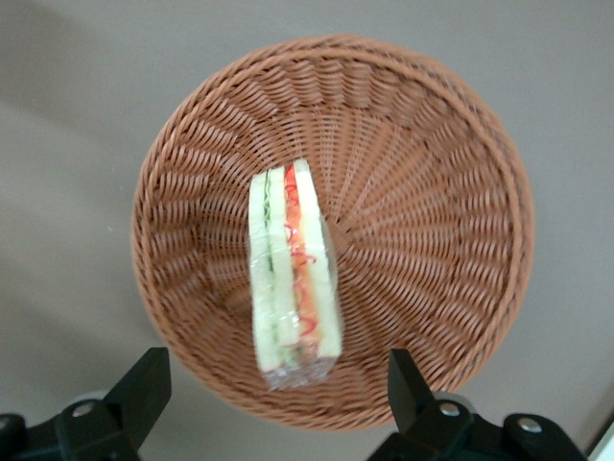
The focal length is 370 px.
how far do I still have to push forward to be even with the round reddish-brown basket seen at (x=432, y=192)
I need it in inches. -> 5.8
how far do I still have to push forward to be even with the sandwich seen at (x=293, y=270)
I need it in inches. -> 2.8
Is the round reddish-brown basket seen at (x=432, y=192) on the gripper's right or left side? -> right
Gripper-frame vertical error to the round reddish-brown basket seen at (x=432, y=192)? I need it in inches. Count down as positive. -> -2.5
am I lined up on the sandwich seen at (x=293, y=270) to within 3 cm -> Yes.
